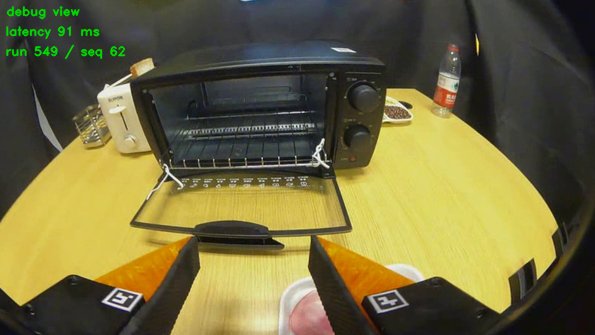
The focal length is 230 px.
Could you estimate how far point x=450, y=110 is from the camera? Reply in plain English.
19.5 inches from the camera.

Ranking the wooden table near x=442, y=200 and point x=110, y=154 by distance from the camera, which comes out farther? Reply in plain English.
Point x=110, y=154 lies farther out.

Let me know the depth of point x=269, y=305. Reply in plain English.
About 7.2 inches.

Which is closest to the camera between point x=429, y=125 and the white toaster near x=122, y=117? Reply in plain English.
That's the white toaster near x=122, y=117.

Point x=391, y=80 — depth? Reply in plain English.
Around 29.3 inches.

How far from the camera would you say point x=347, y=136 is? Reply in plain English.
Point x=347, y=136 sits about 11.7 inches away.

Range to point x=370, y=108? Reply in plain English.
Close to 10.5 inches.

